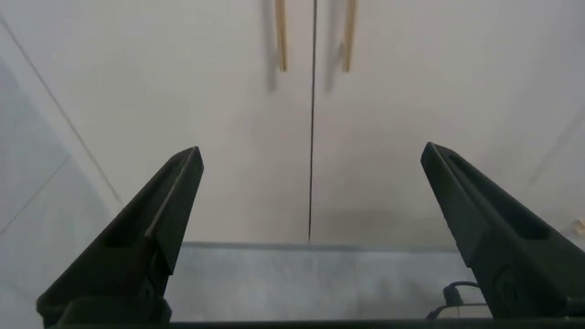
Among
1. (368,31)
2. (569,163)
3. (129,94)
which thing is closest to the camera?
(368,31)

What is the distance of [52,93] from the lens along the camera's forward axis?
43.7 centimetres

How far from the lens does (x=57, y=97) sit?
0.442m

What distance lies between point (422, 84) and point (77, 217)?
0.651 metres

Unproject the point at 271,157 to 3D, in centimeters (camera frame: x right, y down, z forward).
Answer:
(-3.6, -1.9, 53.2)

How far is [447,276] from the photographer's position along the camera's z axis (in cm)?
80.4

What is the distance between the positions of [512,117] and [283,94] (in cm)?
36.4

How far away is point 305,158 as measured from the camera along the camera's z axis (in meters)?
0.532

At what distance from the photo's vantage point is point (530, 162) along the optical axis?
0.534m

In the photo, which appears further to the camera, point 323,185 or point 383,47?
point 323,185

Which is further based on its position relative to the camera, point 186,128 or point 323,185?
point 323,185

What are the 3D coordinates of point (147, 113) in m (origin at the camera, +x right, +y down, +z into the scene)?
(-0.228, -0.085, 0.463)

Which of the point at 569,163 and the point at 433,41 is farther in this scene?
the point at 569,163

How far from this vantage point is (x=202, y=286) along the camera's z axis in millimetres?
799

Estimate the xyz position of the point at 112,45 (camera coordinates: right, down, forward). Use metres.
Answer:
(-0.237, -0.162, 0.386)

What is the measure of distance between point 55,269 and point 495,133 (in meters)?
0.788

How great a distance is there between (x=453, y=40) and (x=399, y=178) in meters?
0.266

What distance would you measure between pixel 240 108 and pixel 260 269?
54.1 cm

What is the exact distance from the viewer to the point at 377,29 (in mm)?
369

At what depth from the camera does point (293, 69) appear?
41.1 centimetres

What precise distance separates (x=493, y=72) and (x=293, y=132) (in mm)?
300

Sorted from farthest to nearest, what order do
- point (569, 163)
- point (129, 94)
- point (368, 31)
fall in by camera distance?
point (569, 163) > point (129, 94) > point (368, 31)

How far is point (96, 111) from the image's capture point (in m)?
0.460
